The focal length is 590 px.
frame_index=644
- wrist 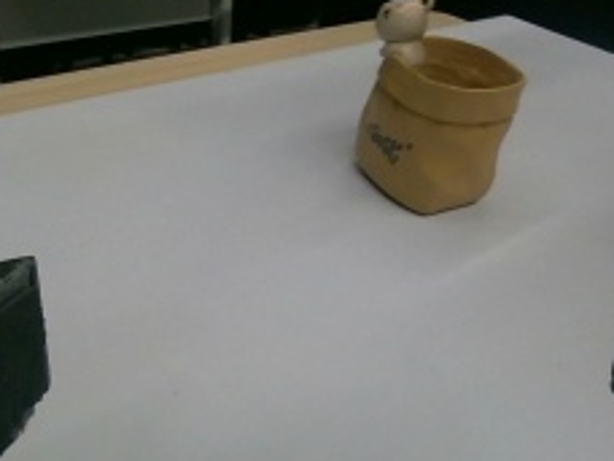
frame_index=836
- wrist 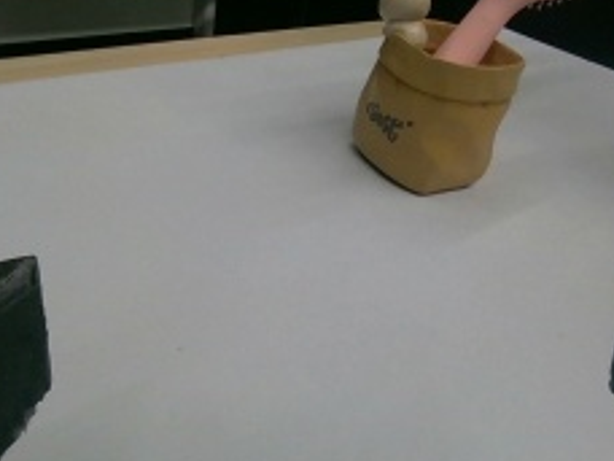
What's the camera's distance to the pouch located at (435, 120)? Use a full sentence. Relative to the camera, the pouch located at (435, 120) sits at a depth of 31.2 centimeters.
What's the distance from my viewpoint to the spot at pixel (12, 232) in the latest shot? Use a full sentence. The range from the camera to the spot at pixel (12, 232) in the latest shot is 25.1 centimeters.
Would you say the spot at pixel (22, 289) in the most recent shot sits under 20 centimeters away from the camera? Yep
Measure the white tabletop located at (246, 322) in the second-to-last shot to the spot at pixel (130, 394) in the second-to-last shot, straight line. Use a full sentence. The straight-line distance between the white tabletop located at (246, 322) in the second-to-last shot and the spot at pixel (130, 394) in the second-to-last shot is 5.9 centimeters.
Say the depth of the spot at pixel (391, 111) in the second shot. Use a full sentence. The z-distance from the camera to the spot at pixel (391, 111) in the second shot is 32.6 centimeters.
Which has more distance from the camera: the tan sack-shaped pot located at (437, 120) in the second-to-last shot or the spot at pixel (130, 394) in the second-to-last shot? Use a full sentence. For the spot at pixel (130, 394) in the second-to-last shot versus the tan sack-shaped pot located at (437, 120) in the second-to-last shot, the deeper object is the tan sack-shaped pot located at (437, 120) in the second-to-last shot.
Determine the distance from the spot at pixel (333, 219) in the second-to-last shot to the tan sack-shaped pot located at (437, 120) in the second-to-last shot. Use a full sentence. Going straight from the spot at pixel (333, 219) in the second-to-last shot to the tan sack-shaped pot located at (437, 120) in the second-to-last shot covers 7.6 centimeters.
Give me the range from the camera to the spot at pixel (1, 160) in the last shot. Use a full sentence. The spot at pixel (1, 160) in the last shot is at a depth of 29.6 centimeters.
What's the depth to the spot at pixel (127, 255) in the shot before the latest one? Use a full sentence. The z-distance from the camera to the spot at pixel (127, 255) in the shot before the latest one is 27.9 centimeters.
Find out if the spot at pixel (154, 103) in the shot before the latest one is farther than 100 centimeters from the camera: Nope
